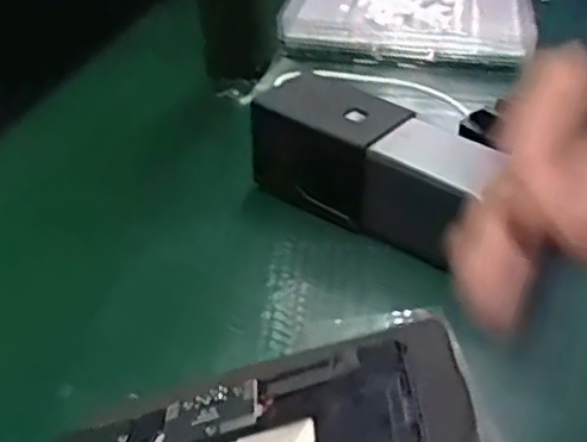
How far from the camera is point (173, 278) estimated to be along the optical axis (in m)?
0.39

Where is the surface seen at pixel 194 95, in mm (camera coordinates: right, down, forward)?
(-74, -94, 555)

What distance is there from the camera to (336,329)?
1.161ft

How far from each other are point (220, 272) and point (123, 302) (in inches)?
2.06

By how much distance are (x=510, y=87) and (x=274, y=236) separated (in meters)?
0.27

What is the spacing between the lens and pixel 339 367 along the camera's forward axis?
25.9 cm

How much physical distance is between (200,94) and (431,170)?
24.2cm

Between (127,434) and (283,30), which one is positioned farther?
(283,30)

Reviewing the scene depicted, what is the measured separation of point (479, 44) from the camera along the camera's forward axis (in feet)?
1.92

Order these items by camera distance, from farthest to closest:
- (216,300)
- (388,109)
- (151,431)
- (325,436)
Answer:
1. (388,109)
2. (216,300)
3. (151,431)
4. (325,436)

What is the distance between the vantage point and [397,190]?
38.3 centimetres

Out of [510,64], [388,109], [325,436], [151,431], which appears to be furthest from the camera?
[510,64]

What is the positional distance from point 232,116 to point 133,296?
19.2 centimetres

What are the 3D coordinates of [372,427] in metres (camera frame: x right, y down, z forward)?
(0.026, 0.068, 0.234)

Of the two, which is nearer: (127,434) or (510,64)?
(127,434)

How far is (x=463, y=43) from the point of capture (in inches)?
23.06

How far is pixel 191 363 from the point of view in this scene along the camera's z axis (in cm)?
33.7

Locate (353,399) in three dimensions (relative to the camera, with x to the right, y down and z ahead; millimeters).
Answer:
(21, 62, 248)

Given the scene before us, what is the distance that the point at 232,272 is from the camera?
39.1 cm

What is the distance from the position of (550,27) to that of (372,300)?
0.50 metres

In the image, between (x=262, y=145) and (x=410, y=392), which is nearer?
(x=410, y=392)

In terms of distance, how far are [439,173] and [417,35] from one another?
0.912 feet

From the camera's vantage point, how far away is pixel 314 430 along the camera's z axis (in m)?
0.24
